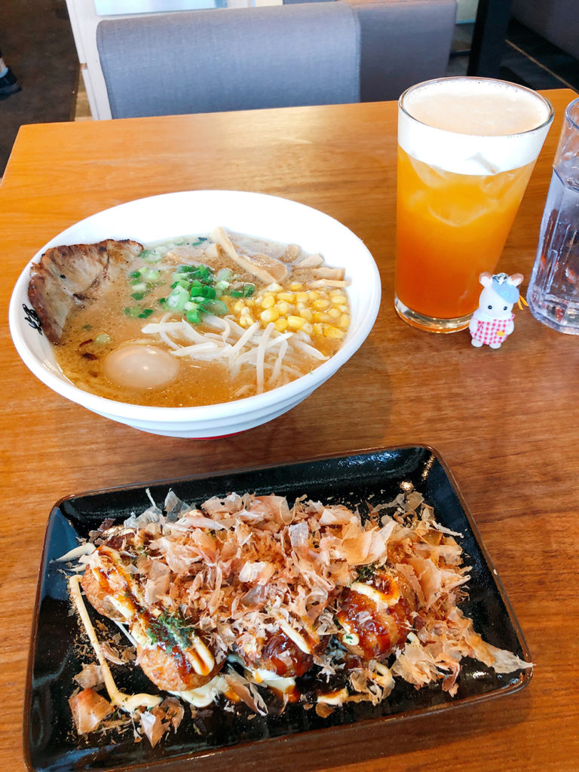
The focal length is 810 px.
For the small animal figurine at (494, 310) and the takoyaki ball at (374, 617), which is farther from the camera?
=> the small animal figurine
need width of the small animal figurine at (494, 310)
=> 0.8 inches
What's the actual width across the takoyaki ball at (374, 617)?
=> 1.5 inches
